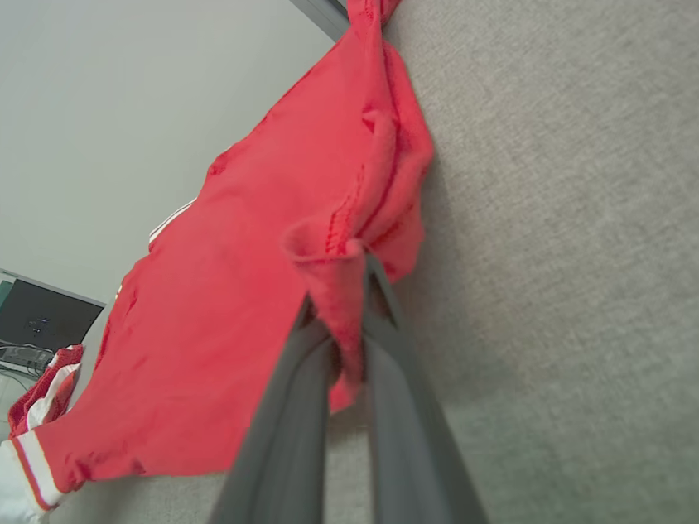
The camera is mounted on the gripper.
Between the spot at pixel (x=225, y=87) and the spot at pixel (x=519, y=165), the nearer to the camera turns out to be the spot at pixel (x=519, y=165).
Between the spot at pixel (x=626, y=468) and the spot at pixel (x=616, y=180), the nearer to the camera turns out to be the spot at pixel (x=626, y=468).
Between the spot at pixel (x=503, y=514) and the spot at pixel (x=266, y=168), the nearer to the camera turns out to be the spot at pixel (x=503, y=514).
From where the picture was taken, the spot at pixel (x=585, y=368) is about 10 cm away.
The distance of the spot at pixel (x=503, y=514) from the spot at pixel (x=626, y=468) is about 3 cm.
Going straight from the spot at pixel (x=616, y=180) to the spot at pixel (x=585, y=368) covers 5 cm.
Between the spot at pixel (x=225, y=87) and the spot at pixel (x=519, y=165), the distance is 63 cm.
